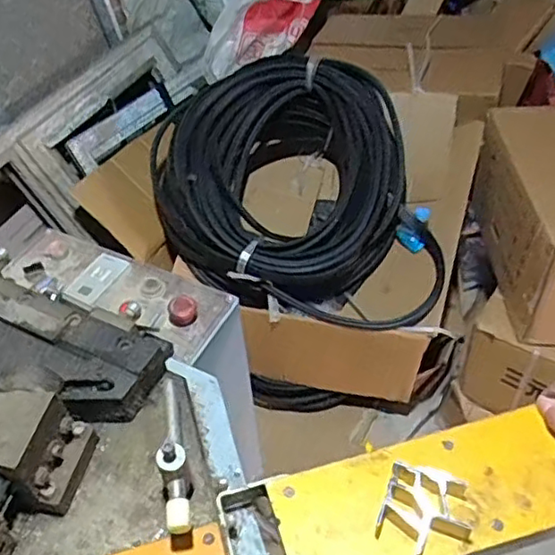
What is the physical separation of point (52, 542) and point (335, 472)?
0.936ft

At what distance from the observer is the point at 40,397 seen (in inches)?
23.78

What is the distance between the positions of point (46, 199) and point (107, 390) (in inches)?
39.60

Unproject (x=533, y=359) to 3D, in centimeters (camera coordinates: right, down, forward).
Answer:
(53.0, 17.3, 135.0)

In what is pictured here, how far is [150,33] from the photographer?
170.5cm

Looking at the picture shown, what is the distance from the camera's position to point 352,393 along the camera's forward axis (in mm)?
1603

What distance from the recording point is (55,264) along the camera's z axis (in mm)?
915

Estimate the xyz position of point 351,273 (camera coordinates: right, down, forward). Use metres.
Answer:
(0.167, -0.007, 1.459)

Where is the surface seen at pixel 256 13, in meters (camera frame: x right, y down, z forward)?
(-0.064, -0.758, 1.811)

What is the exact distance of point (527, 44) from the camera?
7.801 ft

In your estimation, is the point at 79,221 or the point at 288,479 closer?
the point at 288,479

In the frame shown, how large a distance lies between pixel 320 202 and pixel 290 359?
1.336 ft

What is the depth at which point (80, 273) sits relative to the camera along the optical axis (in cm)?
91.9

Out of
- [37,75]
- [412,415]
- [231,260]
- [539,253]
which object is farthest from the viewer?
[412,415]

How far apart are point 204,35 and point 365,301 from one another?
1.059 m

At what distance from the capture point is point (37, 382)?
62.8 cm

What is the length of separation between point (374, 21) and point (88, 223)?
3.501ft

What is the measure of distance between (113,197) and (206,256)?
31.4 centimetres

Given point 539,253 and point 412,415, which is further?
point 412,415

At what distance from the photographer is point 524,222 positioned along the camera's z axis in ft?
4.197

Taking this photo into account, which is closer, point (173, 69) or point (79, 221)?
point (79, 221)

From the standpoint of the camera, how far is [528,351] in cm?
134.5

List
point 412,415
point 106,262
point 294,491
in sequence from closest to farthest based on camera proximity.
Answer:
point 294,491
point 106,262
point 412,415
